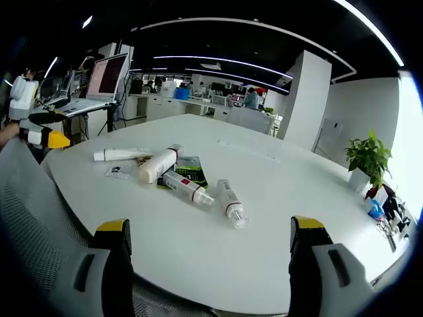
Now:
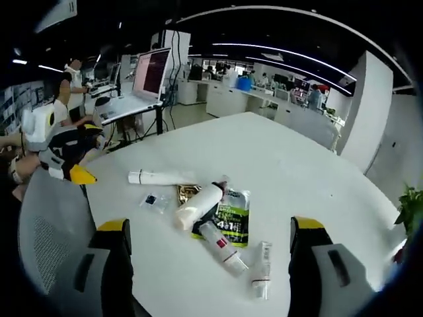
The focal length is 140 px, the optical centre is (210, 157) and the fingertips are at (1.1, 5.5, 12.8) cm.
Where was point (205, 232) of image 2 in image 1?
[170, 178]
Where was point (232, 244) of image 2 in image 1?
[194, 183]
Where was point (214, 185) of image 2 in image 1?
[169, 149]
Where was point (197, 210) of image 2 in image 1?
[159, 163]
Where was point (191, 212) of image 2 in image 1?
[154, 164]
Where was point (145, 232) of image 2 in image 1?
[115, 192]
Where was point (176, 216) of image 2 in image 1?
[142, 170]
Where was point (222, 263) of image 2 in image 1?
[191, 202]
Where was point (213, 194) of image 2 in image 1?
[170, 154]
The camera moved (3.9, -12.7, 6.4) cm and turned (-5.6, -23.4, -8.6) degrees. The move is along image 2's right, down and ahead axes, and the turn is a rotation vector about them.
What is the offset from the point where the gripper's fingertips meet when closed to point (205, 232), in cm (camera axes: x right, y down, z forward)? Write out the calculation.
Match in image 1: (170, 178)
Lens distortion: too large to triangulate
Depth by eye ~ 23.0 cm
Right of the camera ~ -0.8 cm
Down from the camera ~ 13.8 cm
Offset = (right, down, depth) - fingertips = (-0.8, 13.8, 23.0) - (1.1, 5.5, 12.8) = (-1.9, 8.3, 10.2) cm
Would the fingertips close on that exact spot? no
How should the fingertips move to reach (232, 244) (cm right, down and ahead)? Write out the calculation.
Match in image 1: (194, 183)
Lens distortion: too large to triangulate
Depth by eye ~ 23.0 cm
Right of the camera ~ 4.3 cm
Down from the camera ~ 16.9 cm
Offset = (right, down, depth) - fingertips = (4.3, 16.9, 23.0) - (1.1, 5.5, 12.8) = (3.2, 11.4, 10.2) cm
Would the fingertips close on that exact spot? no
